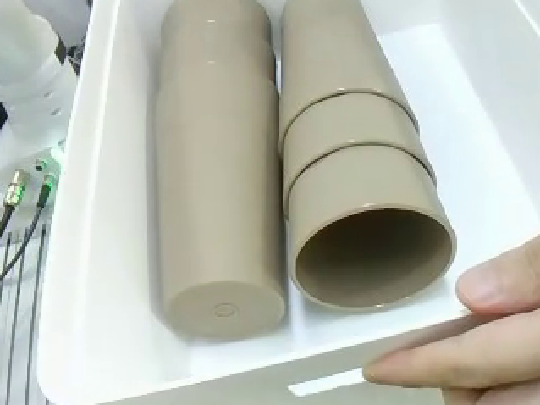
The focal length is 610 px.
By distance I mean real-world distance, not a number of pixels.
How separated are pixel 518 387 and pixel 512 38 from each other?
225 millimetres

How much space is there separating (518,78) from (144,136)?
0.235 meters

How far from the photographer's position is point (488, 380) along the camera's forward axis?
6.40 inches

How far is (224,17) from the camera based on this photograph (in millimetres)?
412

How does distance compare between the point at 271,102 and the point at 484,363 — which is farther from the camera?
the point at 271,102

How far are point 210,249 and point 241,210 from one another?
0.028 m

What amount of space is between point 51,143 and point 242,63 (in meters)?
0.521

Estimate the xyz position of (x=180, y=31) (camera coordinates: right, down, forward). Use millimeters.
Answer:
(-64, -119, 411)

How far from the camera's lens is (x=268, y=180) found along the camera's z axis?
1.094 ft

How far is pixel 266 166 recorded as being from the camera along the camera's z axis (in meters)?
0.337

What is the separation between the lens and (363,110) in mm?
310

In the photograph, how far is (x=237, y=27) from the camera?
406mm

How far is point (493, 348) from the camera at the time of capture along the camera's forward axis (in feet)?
0.520

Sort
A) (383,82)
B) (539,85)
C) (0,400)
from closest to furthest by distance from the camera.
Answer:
(539,85), (383,82), (0,400)

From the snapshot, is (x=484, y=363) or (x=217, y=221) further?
(x=217, y=221)

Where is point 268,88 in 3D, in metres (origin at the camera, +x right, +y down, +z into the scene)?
(-0.002, -0.073, 0.385)

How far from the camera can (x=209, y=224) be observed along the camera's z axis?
0.300 metres

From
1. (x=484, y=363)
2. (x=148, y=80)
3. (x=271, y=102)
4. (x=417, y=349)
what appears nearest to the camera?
(x=484, y=363)

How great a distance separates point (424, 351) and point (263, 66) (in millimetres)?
262

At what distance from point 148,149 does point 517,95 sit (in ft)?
0.766

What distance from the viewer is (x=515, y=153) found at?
346mm

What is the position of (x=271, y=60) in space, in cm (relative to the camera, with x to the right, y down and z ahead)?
(0.0, -9.9, 41.5)

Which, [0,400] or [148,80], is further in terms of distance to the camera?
[0,400]
